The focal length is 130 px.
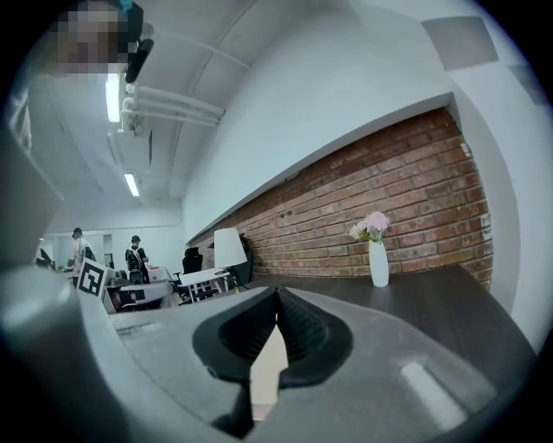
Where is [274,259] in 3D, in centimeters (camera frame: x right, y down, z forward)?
(-2.1, 30.5, 104.8)

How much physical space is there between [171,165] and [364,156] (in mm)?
3781

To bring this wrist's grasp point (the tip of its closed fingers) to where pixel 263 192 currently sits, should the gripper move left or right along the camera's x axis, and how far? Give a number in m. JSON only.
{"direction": "left", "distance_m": 0.104}

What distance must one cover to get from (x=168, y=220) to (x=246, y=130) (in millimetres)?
4425

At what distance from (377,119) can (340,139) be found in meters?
0.19

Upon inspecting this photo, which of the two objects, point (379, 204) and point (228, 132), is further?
point (228, 132)

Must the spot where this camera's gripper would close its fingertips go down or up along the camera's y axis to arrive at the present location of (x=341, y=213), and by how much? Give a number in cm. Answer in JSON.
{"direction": "up", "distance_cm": 10.0}

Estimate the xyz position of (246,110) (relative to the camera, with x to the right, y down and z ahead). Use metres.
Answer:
(-0.300, -1.107, 1.048)

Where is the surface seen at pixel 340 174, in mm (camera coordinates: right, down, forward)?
(350, -261, 652)

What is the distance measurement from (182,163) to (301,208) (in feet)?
10.85

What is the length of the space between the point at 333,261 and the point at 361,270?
0.16 m

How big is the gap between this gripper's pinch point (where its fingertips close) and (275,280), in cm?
85.7

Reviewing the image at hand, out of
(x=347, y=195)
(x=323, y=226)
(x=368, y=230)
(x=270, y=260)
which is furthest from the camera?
(x=270, y=260)

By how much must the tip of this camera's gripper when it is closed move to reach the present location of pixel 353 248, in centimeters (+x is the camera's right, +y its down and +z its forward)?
(41.0, 8.8, 51.5)

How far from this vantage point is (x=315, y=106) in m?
0.57

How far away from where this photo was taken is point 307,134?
633mm

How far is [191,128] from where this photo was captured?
1.78m

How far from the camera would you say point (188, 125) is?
1708mm

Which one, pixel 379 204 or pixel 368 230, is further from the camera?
pixel 379 204

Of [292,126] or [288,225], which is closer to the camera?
[292,126]

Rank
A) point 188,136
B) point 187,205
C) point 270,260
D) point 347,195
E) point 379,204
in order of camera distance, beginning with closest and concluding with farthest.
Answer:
point 379,204, point 347,195, point 270,260, point 188,136, point 187,205

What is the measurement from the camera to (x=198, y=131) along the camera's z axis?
1.90m

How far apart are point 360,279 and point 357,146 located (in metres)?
0.68

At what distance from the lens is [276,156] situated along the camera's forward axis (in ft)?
2.64

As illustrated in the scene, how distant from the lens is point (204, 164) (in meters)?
1.97

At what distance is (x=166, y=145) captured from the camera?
196.4cm

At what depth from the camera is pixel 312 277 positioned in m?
0.79
